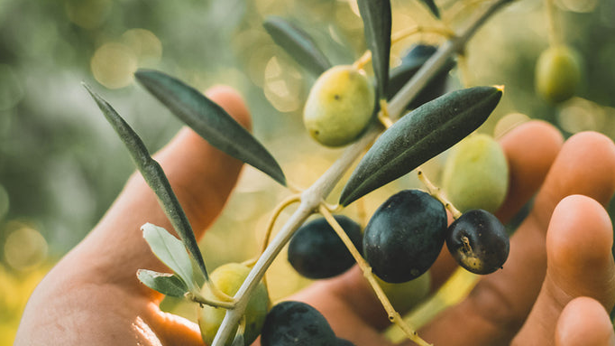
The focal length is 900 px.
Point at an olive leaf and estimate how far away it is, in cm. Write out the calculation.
Location: (153, 180)
Edge pixels: (85, 84), (206, 277)
Apparent size = √((206 − 85)² + (277 − 84)²) = 228 px
Actual size ≈ 5.1 cm
Distance = focal length × actual size ÷ apparent size = 900 × 5.1 ÷ 228 = 20.1 cm
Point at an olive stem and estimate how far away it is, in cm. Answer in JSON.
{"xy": [374, 283], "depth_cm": 20.2}
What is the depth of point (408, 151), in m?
0.197
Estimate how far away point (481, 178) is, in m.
0.233
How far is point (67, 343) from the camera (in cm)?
22.6
